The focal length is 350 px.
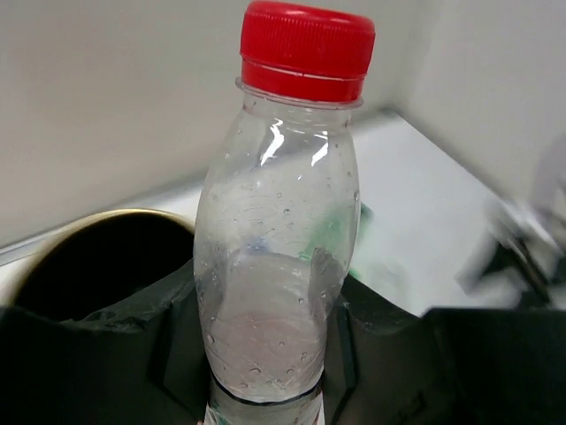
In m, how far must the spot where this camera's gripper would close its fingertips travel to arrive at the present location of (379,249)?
0.586

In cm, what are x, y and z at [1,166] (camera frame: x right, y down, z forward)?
(-47.5, -8.2, 57.9)

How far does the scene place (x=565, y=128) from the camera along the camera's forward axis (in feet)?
2.097

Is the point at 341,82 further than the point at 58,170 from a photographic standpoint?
No

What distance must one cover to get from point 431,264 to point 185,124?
1.843ft

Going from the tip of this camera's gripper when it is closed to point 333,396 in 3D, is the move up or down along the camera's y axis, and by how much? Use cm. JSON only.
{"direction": "down", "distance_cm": 2.8}

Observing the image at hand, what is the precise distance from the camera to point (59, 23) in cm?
48.0

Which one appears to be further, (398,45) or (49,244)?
(398,45)

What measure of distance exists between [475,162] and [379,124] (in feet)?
0.862

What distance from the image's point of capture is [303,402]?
10.1cm

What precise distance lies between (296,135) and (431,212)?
29.64 inches

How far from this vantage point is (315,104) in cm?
7.5

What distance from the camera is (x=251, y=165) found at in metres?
0.081

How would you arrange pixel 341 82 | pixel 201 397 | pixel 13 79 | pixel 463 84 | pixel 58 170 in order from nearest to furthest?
pixel 341 82 < pixel 201 397 < pixel 13 79 < pixel 58 170 < pixel 463 84

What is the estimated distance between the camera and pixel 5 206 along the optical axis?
0.635 metres

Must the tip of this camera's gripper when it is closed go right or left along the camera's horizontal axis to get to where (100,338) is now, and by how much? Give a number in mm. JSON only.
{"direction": "left", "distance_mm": 19}

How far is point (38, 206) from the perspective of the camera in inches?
26.26

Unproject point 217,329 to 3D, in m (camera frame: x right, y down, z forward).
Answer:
(-0.017, 0.030, 0.091)

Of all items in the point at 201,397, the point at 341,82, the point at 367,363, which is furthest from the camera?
the point at 201,397

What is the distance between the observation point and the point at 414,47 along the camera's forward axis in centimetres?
85.3

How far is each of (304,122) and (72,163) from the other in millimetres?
690

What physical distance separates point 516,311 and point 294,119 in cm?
5.7

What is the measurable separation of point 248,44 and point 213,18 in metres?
0.589

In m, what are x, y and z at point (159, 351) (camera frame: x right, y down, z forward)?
(-0.024, 0.027, 0.068)

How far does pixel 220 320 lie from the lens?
90 mm

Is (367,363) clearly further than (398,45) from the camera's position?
No

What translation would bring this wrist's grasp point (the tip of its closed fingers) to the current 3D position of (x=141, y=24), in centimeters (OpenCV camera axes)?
(-21.2, -31.2, 38.1)
